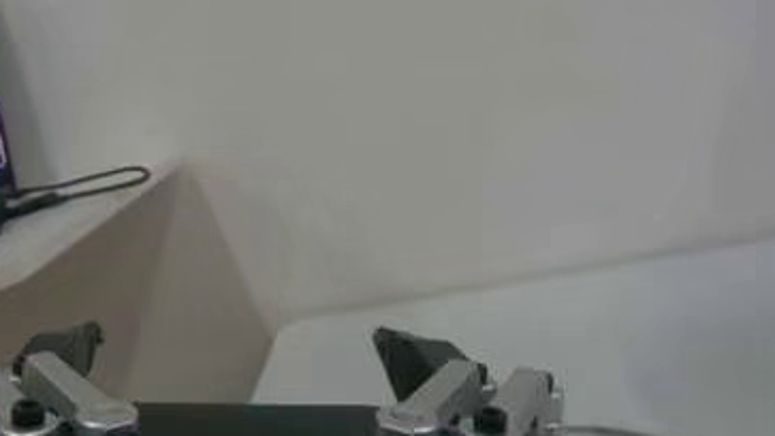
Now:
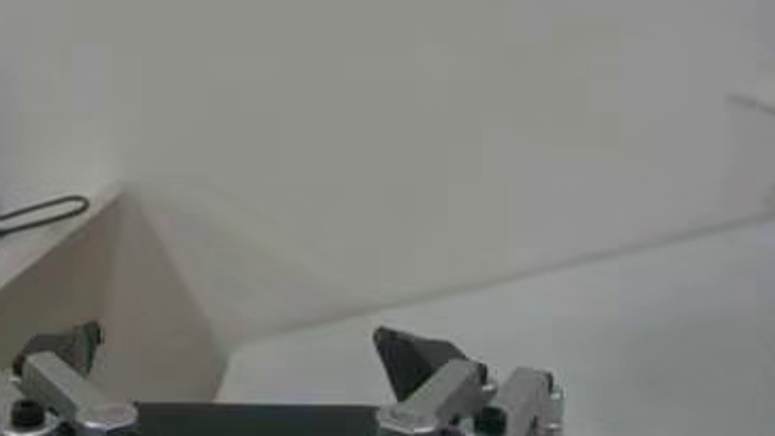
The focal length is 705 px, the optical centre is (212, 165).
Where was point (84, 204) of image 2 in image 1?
[144, 174]
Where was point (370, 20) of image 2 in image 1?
[436, 2]
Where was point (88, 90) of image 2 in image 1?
[149, 64]
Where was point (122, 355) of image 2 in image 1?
[172, 326]
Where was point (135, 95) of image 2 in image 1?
[196, 70]
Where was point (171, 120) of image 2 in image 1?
[230, 97]
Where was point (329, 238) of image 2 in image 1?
[383, 221]
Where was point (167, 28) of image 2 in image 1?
[231, 5]
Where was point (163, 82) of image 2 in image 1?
[224, 58]
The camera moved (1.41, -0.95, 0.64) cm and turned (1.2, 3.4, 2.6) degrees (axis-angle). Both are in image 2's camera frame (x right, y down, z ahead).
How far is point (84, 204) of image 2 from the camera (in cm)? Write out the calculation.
Match in image 1: (144, 174)
Lens distortion: small
With the camera's turn undone = (144, 174) rotated by (-1.2, -3.4, -2.6) degrees = (102, 193)
Parallax in x = 102 − 84 = 18 px
Pixels from centre = 102 − 212 = -110 px
Depth = (focal length × move right − pixels from centre × move ahead) ÷ parallax = (705 × 1.41 − (-110) × 0.64) ÷ 18 = (994.05 − (-70.4)) ÷ 18 = 1064.45 ÷ 18 = 59.1 cm
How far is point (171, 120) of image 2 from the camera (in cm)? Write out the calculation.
Match in image 1: (230, 97)
Lens distortion: small
With the camera's turn undone = (230, 97) rotated by (-1.2, -3.4, -2.6) degrees = (185, 112)
Parallax in x = 185 − 171 = 14 px
Pixels from centre = 185 − 212 = -27 px
Depth = (focal length × move right − pixels from centre × move ahead) ÷ parallax = (705 × 1.41 − (-27) × 0.64) ÷ 14 = (994.05 − (-17.28)) ÷ 14 = 1011.33 ÷ 14 = 72.2 cm
